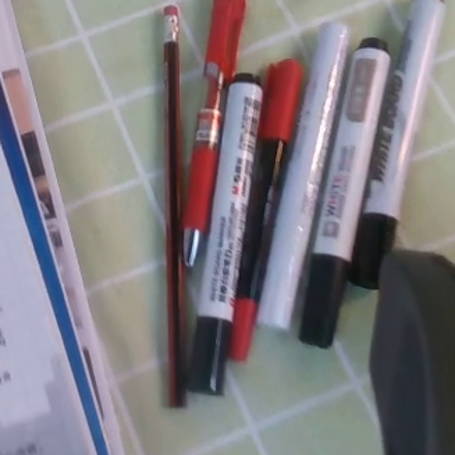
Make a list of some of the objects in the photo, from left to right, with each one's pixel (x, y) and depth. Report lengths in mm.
1. pencil: [171, 59]; 400 mm
2. white whiteboard marker: [237, 153]; 375 mm
3. red and black marker: [285, 77]; 389 mm
4. white whiteboard marker: [297, 203]; 367 mm
5. white whiteboard marker: [341, 201]; 366 mm

